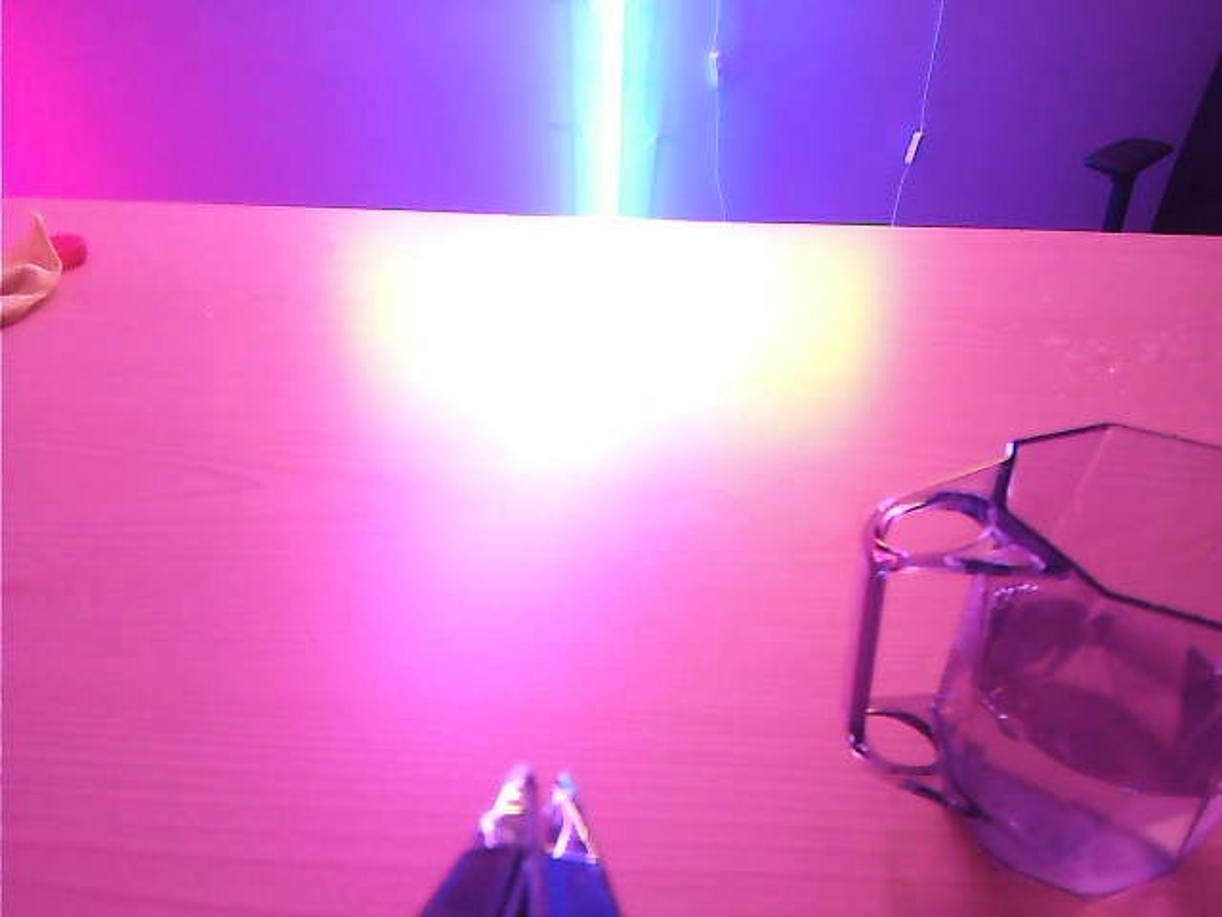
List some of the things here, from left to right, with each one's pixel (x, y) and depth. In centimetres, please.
1. beige cloth: [31, 270], 52.5 cm
2. red object: [71, 251], 56.7 cm
3. clear plastic pitcher: [1074, 723], 19.2 cm
4. black chair: [1121, 161], 145.4 cm

